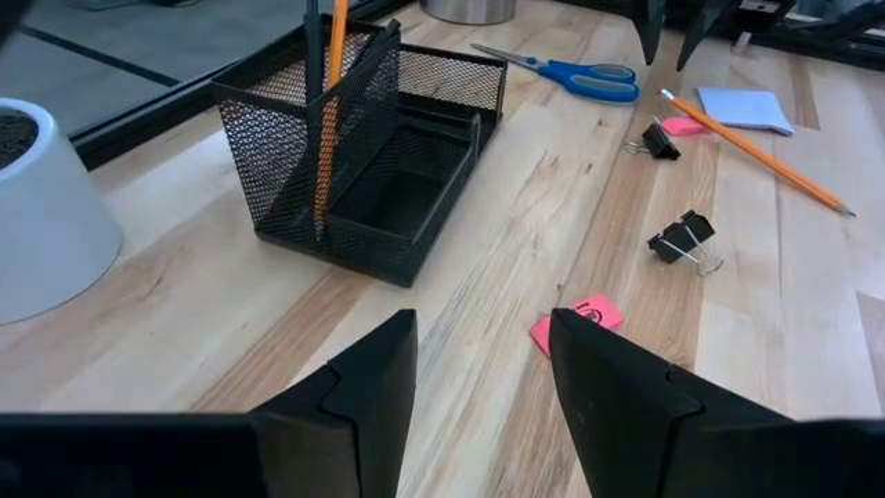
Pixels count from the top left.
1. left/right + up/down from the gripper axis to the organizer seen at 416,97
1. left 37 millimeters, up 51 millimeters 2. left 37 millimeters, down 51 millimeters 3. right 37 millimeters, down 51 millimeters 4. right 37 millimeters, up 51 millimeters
1
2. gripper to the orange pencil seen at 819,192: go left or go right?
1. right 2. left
1
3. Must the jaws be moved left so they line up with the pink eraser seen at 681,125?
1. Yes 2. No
2
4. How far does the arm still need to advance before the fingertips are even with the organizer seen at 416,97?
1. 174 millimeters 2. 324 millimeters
2
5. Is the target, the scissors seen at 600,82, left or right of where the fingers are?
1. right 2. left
1
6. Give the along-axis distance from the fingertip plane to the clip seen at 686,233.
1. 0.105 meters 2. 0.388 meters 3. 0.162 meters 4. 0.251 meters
3
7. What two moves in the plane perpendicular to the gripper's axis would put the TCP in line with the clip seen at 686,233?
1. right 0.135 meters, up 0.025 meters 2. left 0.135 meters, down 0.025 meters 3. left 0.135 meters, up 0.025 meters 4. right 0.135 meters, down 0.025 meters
4
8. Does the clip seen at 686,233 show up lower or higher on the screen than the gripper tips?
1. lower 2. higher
2
